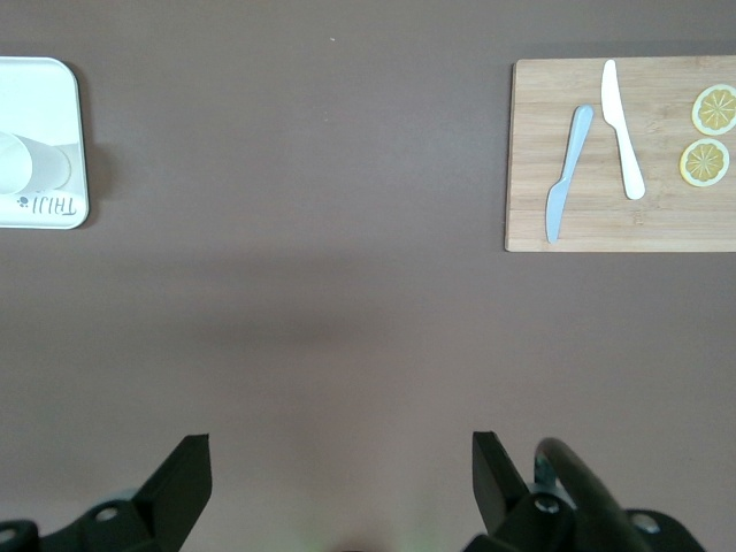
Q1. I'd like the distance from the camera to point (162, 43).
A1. 22.5 inches

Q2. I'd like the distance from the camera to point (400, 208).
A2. 23.4 inches

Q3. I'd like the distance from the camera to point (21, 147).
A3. 21.2 inches

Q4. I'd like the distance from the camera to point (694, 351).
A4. 24.0 inches

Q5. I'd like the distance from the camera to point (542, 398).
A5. 24.9 inches

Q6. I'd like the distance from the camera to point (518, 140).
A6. 22.1 inches

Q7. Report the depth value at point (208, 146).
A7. 23.3 inches

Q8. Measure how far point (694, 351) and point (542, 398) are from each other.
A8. 8.5 inches

